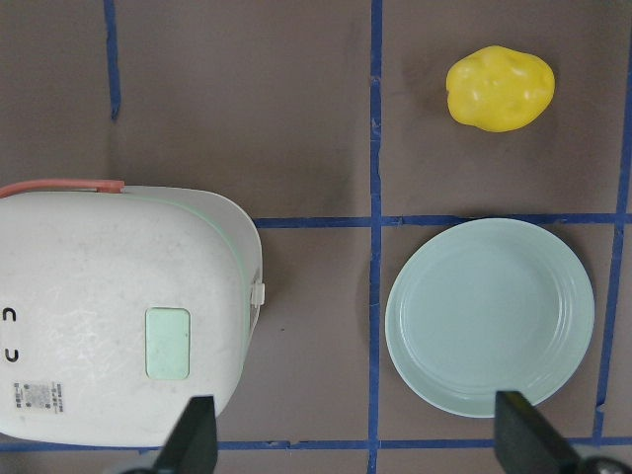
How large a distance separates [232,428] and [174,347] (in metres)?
0.251

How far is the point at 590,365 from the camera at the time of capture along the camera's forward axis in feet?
1.541

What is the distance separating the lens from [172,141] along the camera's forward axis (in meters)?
0.433

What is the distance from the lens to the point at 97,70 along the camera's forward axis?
42.2cm

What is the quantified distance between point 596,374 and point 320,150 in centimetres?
36.7

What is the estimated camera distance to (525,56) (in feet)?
1.251

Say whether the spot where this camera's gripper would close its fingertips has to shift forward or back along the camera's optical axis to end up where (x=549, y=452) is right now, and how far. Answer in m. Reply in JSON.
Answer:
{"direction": "back", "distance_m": 0.047}

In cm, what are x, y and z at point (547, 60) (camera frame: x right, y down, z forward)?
(20.7, -15.9, 41.8)

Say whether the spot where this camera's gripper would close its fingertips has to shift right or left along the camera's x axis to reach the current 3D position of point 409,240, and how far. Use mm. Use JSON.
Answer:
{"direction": "right", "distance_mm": 75}

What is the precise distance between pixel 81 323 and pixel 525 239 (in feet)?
1.232

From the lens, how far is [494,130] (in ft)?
1.330

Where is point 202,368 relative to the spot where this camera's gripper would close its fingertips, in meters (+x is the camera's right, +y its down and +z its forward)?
(-0.084, 0.022, 0.119)

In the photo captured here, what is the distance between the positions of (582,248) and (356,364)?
0.252 meters

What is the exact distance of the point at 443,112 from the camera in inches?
16.79

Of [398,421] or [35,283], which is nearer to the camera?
[35,283]

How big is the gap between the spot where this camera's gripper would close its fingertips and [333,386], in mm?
330

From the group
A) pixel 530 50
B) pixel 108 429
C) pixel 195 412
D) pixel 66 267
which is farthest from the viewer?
pixel 530 50

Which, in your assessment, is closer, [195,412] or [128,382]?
[195,412]

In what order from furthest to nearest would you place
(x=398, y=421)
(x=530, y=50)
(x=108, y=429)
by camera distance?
(x=398, y=421), (x=530, y=50), (x=108, y=429)

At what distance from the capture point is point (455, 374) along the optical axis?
18.18 inches

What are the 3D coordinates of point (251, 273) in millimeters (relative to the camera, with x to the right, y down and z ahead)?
(-52, 29, 339)

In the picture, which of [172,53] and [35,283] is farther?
[172,53]

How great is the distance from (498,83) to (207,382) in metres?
0.320

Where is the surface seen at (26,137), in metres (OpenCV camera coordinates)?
(-0.282, -0.092, 0.433)

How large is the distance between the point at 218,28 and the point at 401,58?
16.9 cm

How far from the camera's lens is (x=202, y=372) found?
0.280 metres

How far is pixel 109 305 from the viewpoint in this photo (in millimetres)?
268
